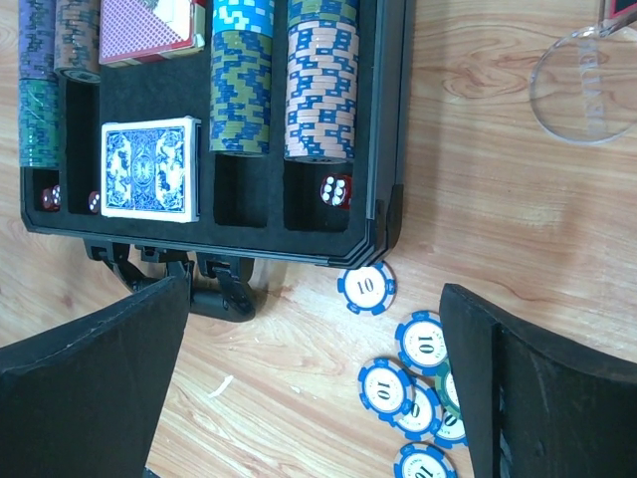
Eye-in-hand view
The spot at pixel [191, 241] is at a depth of 27.9 cm.
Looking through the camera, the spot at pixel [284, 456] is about 31.7 cm away.
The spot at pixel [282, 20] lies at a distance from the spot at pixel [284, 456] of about 29.5 cm.
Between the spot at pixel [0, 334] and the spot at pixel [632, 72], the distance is 64.0 cm.
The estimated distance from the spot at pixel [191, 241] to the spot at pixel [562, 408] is 24.5 cm.
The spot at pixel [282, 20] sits 23.7 cm from the camera.
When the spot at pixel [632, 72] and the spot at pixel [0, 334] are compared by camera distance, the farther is the spot at pixel [0, 334].
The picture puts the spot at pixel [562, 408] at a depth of 6.8 cm.
